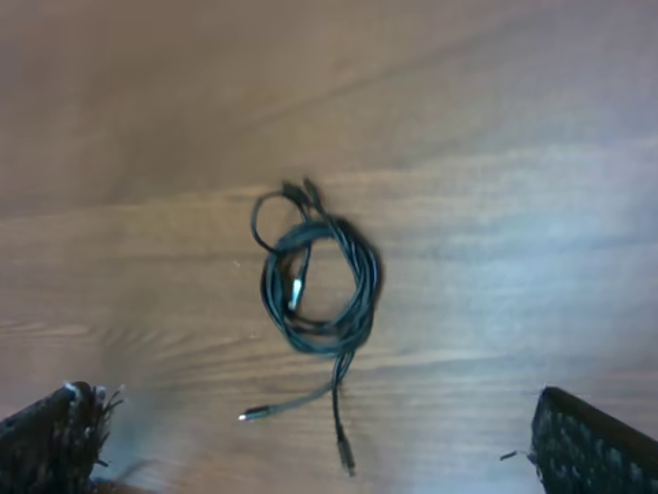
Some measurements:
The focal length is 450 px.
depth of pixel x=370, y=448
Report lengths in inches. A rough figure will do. 16
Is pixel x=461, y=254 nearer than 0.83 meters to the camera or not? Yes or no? yes
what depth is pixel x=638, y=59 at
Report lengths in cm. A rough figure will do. 33
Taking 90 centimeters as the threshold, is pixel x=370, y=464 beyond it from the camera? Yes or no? no
